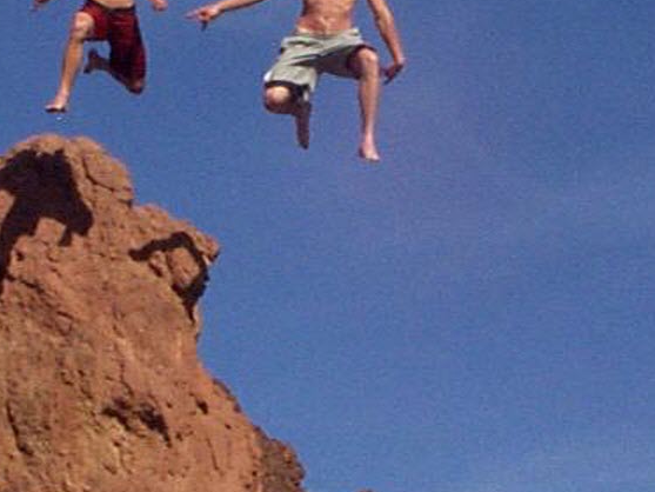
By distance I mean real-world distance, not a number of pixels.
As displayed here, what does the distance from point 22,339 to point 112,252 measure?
5.10ft

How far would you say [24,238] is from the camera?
2372cm

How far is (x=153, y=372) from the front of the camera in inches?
920

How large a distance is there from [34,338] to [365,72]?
428 cm

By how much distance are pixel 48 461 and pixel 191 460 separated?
5.36ft

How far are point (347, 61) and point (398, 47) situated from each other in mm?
525

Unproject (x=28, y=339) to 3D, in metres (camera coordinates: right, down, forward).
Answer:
(-3.00, 0.94, 22.97)

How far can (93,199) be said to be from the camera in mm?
24284

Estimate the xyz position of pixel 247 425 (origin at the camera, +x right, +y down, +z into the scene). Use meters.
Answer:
(-0.87, 1.96, 24.92)

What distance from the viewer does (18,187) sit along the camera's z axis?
24.1 meters

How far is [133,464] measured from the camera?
22.6 metres

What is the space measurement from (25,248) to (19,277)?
1.23 feet

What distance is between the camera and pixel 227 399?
2493 cm

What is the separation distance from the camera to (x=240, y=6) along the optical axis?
881 inches

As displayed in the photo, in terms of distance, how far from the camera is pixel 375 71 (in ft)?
73.6

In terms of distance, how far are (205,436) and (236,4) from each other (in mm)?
4554

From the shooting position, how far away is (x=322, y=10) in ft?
74.1

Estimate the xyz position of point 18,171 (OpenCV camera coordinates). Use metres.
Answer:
(-3.29, -0.80, 24.28)
